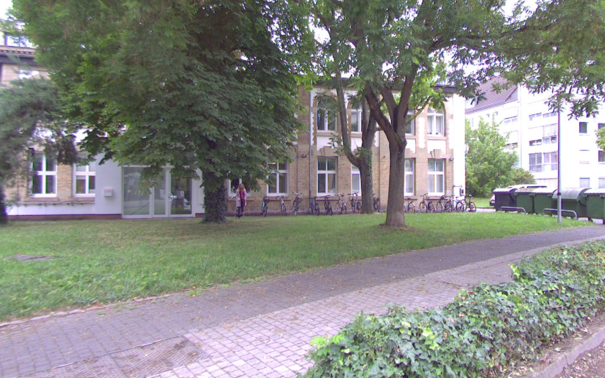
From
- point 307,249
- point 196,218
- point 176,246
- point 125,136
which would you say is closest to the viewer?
point 307,249

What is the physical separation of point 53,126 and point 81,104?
5733 millimetres

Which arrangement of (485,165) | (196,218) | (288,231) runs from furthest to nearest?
(485,165)
(196,218)
(288,231)

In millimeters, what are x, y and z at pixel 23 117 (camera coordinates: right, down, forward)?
(-9306, -2316, 14891)

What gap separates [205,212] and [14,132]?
672 centimetres

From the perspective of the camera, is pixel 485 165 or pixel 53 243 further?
pixel 485 165

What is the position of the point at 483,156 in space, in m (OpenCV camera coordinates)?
(17.56, -3.07, 39.50)

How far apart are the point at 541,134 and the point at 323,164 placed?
3393 centimetres

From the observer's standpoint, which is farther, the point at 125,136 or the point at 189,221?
the point at 189,221

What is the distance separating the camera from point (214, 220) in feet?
52.7

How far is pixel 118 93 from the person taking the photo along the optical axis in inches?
391

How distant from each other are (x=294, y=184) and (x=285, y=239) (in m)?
13.7

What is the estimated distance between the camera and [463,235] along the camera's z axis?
10.4 metres

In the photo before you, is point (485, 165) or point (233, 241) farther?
point (485, 165)

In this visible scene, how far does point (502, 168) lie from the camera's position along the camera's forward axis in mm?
39311

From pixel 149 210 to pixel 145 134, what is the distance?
481 inches

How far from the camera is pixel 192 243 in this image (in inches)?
396

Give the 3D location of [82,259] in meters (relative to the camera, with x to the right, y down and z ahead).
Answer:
(-3.94, 1.23, 7.94)

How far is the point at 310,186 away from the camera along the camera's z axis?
2405cm

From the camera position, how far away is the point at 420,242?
9312 mm

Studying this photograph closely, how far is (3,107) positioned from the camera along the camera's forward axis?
14541 mm

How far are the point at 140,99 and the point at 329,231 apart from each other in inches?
226

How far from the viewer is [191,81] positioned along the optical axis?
389 inches
